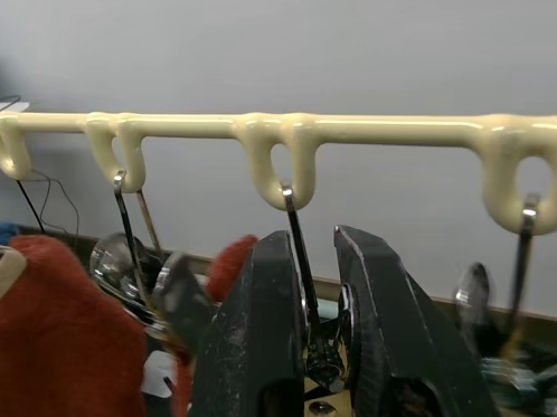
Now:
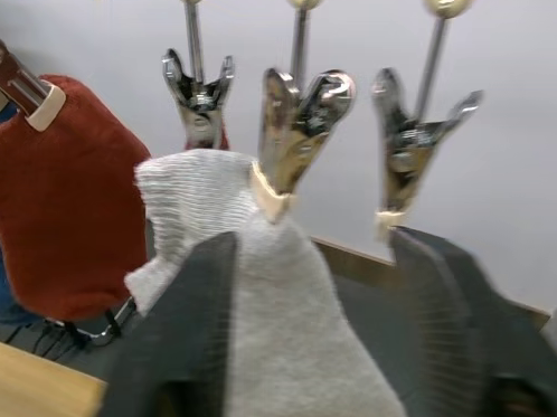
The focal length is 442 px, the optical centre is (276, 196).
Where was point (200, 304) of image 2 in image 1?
on the gripper
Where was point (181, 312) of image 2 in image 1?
on the gripper
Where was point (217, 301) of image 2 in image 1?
on the gripper
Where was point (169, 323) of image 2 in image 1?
on the gripper
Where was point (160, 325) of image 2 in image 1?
on the gripper
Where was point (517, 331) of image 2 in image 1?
on the gripper
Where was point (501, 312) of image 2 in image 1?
on the gripper
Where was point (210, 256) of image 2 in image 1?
on the gripper
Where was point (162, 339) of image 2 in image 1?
on the gripper
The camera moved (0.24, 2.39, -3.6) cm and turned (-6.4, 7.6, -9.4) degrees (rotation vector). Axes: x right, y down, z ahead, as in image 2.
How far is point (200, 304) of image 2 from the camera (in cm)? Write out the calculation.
In image 1: it moves with the camera, so can't triangulate
Depth by eye: about 7.3 cm
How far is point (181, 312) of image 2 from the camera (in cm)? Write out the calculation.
In image 1: it moves with the camera, so can't triangulate
Depth by eye: about 7.1 cm
